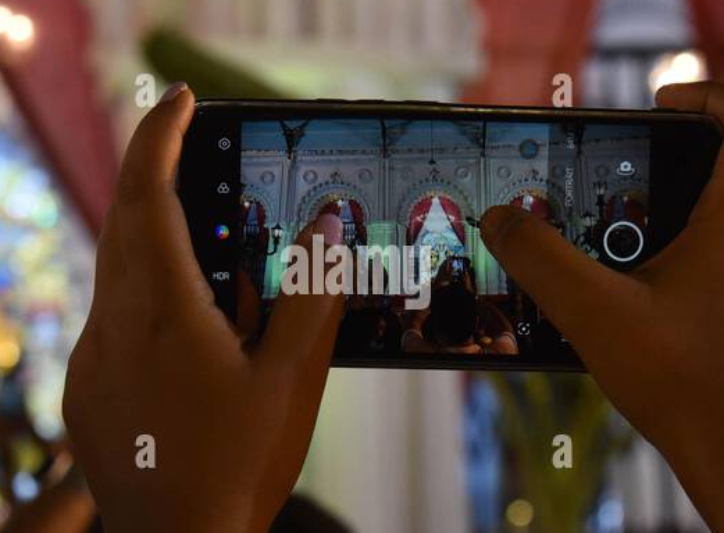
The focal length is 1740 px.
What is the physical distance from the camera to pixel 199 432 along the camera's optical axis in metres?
0.64

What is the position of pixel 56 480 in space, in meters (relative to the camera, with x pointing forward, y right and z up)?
(1.44, -0.25, -0.18)

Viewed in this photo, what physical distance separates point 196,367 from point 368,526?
16.8 feet

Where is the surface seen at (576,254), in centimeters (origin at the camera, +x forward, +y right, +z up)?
(67, 8, 0)

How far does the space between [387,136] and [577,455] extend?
384 cm

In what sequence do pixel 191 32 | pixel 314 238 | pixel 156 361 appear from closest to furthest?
pixel 156 361, pixel 314 238, pixel 191 32

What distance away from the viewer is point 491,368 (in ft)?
2.57

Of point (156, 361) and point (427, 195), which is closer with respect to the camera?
point (156, 361)

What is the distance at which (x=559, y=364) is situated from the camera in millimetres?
765

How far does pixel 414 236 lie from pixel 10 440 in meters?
1.15

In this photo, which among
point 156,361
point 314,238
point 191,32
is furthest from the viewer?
point 191,32

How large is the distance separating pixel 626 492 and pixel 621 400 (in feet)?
22.5

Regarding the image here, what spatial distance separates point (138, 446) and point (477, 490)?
20.9 ft

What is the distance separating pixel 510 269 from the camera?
690 millimetres

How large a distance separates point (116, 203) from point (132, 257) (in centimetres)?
2

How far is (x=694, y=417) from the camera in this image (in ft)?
2.13

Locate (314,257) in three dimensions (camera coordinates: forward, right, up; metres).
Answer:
(0.76, -0.02, 0.00)

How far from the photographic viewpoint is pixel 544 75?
6.24m

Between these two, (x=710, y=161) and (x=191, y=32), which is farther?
(x=191, y=32)

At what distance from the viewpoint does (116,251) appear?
0.68 m

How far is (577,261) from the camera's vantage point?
668 mm

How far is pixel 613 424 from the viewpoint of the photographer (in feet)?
15.9

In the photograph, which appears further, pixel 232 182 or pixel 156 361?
pixel 232 182
